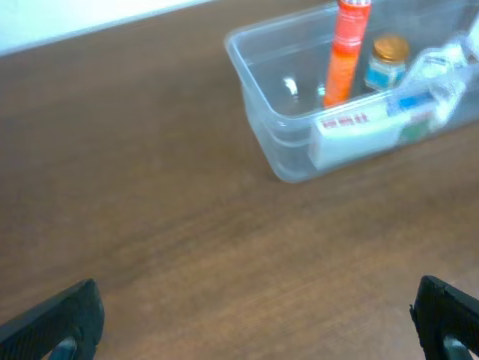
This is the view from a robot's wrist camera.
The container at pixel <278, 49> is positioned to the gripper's right.
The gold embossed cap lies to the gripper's right.
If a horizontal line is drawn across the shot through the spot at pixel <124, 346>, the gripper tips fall above it.
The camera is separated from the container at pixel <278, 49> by 33 cm.
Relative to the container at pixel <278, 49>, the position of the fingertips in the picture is lower.
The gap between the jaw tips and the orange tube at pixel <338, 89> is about 30 cm.
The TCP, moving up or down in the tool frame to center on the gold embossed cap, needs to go 5 cm up.
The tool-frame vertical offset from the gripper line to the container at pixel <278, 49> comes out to 5 cm up.
